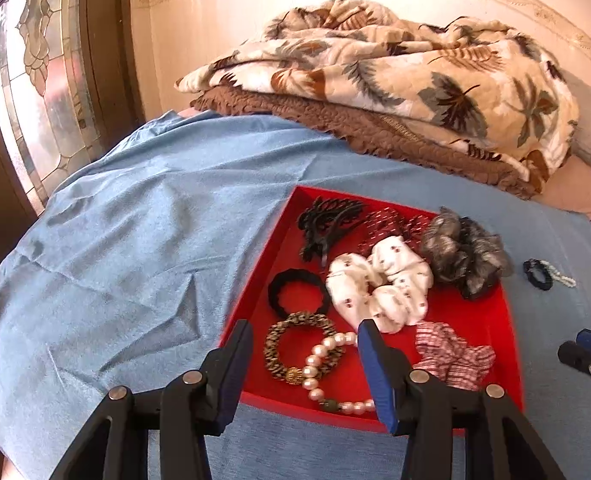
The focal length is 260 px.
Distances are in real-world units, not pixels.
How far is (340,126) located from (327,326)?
16.17 inches

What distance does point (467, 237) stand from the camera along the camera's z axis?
0.741 ft

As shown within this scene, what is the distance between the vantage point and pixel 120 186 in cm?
36.4

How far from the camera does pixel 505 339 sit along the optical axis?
0.541 ft

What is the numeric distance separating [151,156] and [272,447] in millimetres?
516

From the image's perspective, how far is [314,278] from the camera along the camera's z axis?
0.776 ft

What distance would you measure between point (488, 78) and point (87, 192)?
753 mm

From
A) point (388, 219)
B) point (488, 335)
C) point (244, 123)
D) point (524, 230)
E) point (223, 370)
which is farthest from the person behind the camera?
point (244, 123)

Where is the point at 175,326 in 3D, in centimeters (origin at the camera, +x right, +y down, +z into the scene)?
(-10.4, 7.2, 20.2)

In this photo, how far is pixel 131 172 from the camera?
1.341 ft

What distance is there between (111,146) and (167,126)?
51.6 centimetres

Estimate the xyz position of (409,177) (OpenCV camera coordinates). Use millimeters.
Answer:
(192, -109, 408)

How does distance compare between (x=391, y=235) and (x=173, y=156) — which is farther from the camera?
(x=173, y=156)

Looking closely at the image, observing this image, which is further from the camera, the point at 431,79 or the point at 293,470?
the point at 431,79

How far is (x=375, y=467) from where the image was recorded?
0.122m

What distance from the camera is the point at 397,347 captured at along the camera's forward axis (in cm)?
19.1

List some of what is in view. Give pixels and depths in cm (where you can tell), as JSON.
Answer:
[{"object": "crinkled red-and-white checked scrunchie", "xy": [450, 351], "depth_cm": 15.4}, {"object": "leopard-print fabric ring", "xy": [272, 347]}, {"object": "gauzy grey-black scrunchie", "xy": [463, 251], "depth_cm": 21.6}, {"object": "puffy white scrunchie", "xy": [379, 287], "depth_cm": 20.8}, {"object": "shallow red tray", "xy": [498, 313], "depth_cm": 18.8}, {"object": "plush leaf-patterned blanket", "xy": [394, 68], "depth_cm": 38.6}]

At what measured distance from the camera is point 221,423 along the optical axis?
0.060m
